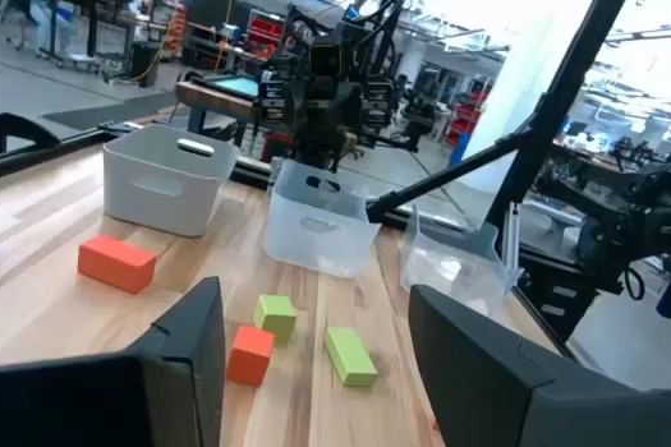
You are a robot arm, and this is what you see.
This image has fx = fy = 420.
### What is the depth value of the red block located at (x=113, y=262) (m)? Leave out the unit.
0.371

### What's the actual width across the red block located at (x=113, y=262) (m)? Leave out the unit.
0.038

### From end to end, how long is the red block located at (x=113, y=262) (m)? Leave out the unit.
0.068

